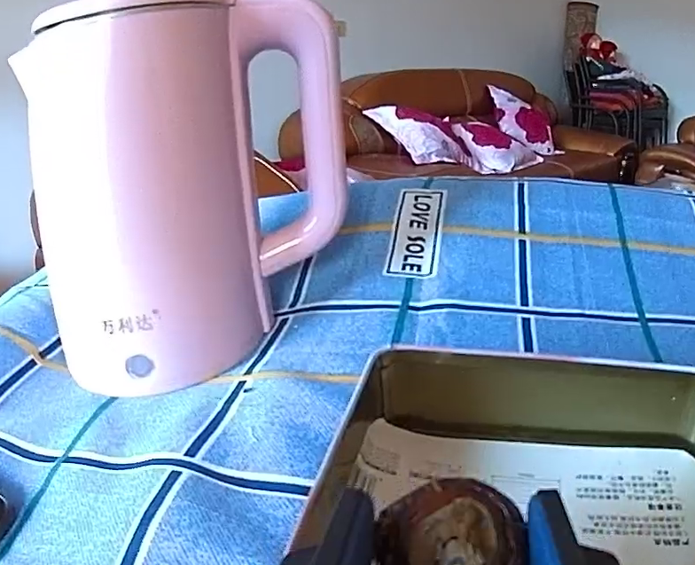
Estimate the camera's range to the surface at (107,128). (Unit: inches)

9.6

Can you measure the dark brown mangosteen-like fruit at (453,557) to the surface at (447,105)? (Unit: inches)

114.5

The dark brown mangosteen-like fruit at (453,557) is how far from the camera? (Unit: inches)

3.9

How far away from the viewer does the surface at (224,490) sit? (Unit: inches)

8.2

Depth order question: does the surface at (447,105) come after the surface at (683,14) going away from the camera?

no

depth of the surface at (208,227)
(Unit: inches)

11.2

